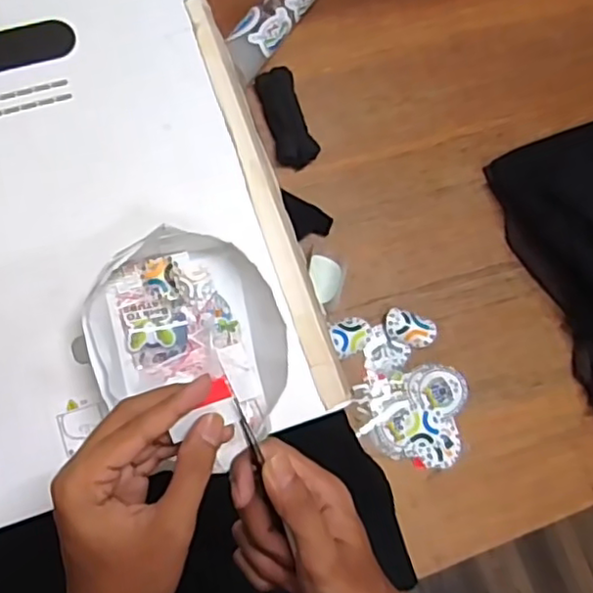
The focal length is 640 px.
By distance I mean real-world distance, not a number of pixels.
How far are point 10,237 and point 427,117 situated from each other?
0.56 meters

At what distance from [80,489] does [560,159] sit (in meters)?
0.68

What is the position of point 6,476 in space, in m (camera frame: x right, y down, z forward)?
(-0.240, 0.149, 0.507)

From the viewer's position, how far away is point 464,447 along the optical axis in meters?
0.78

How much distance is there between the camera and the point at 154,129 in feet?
1.97

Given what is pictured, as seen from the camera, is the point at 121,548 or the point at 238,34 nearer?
the point at 121,548

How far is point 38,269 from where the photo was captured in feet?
1.81

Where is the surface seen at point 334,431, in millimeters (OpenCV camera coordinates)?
(38, 141, 682)

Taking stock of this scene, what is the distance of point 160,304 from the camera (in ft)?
1.82

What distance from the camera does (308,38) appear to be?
867 millimetres

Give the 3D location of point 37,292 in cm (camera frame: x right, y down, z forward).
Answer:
(-23.0, -0.4, 54.7)

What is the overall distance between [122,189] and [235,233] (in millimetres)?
113

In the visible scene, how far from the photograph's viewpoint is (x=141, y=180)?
58.9cm

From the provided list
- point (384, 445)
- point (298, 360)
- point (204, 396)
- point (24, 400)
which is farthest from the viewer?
point (384, 445)

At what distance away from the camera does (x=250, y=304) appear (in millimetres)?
579

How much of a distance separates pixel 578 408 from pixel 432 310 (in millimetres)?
206

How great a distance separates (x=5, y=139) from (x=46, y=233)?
102 mm

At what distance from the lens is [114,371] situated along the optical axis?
1.654 feet

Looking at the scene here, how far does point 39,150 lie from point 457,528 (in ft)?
2.00

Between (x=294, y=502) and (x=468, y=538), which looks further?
(x=468, y=538)

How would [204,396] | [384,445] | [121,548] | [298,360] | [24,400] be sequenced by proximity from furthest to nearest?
[384,445]
[298,360]
[24,400]
[204,396]
[121,548]

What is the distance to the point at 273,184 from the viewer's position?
0.63m
